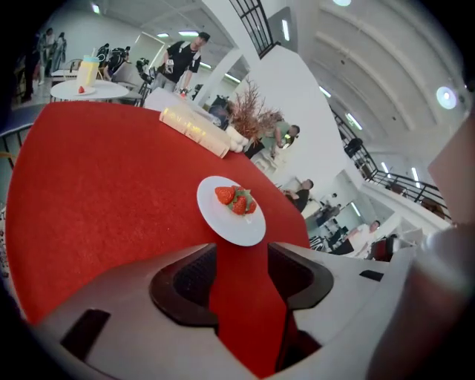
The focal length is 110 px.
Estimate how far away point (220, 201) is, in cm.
19.0
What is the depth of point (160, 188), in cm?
13.6
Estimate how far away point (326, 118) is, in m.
2.130
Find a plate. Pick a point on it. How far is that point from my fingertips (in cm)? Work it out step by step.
Where the fingertips would meet: pixel (247, 240), depth ~ 11.0 cm
Plate: pixel (235, 224), depth ~ 18.3 cm
Ahead = object depth - fingertip depth = 18.3 - 11.0 = 7.3 cm
Right of the fingertips ~ -1.6 cm
Down from the fingertips ~ 0.7 cm
Distance = sqrt(ahead**2 + right**2 + down**2) = sqrt(7.3**2 + (-1.6)**2 + 0.7**2) = 7.5 cm
